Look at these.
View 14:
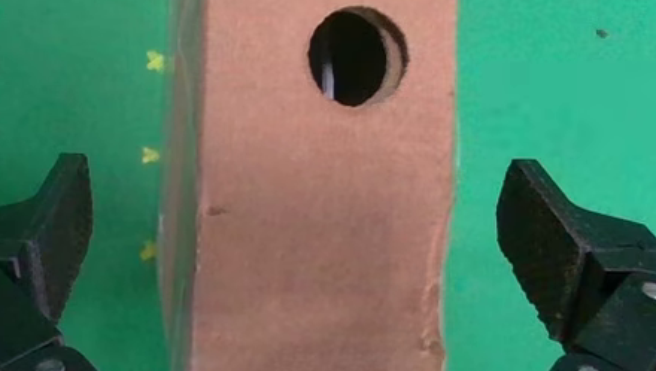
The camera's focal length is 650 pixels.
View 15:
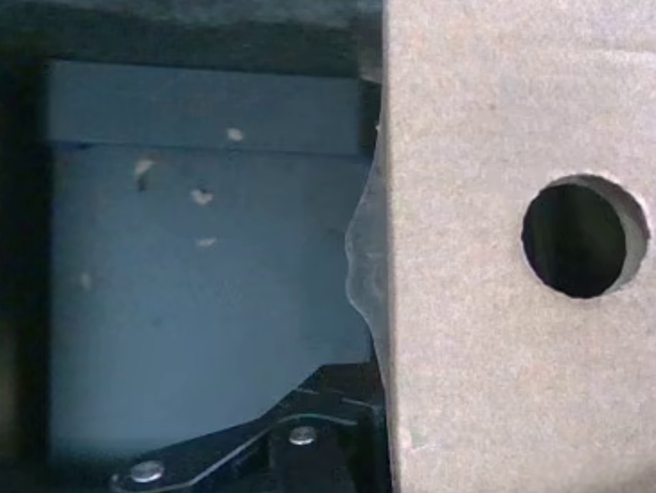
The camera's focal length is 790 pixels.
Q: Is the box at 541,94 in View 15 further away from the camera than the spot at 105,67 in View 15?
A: no
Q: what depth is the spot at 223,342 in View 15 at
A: 438 millimeters
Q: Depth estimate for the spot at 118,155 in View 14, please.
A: 359 millimeters
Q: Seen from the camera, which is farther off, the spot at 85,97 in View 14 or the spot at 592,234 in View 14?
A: the spot at 85,97 in View 14
